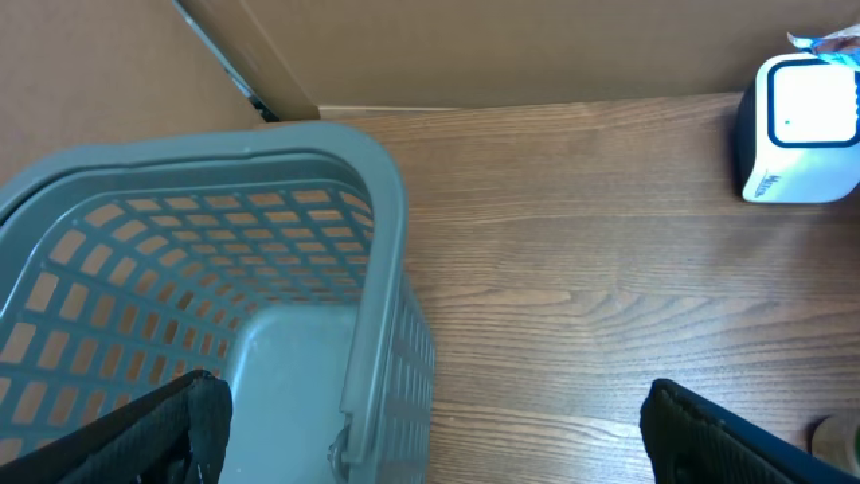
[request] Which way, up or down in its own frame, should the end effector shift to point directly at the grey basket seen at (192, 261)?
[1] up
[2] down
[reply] [2] down
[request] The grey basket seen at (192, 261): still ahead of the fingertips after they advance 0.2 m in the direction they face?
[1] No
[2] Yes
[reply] [2] Yes
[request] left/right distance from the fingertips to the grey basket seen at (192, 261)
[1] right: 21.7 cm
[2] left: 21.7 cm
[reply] [2] left: 21.7 cm
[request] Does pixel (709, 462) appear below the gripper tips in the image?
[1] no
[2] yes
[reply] [2] yes
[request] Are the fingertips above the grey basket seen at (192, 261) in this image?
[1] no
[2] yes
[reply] [1] no
